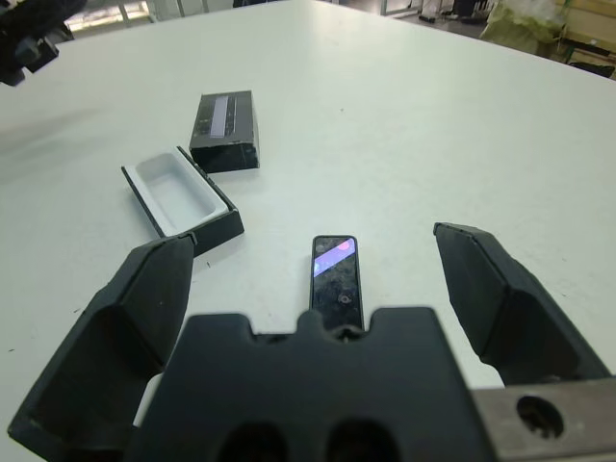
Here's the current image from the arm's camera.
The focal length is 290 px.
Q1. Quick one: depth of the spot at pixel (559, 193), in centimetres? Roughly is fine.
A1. 22 centimetres

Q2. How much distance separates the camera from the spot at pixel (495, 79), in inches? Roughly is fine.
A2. 15 inches

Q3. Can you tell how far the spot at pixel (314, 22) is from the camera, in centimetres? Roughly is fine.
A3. 64 centimetres

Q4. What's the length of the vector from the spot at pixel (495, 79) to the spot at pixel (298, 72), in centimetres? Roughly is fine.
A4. 27 centimetres

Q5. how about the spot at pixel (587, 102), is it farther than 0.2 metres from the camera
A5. yes

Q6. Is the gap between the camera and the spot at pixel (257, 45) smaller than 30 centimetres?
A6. no

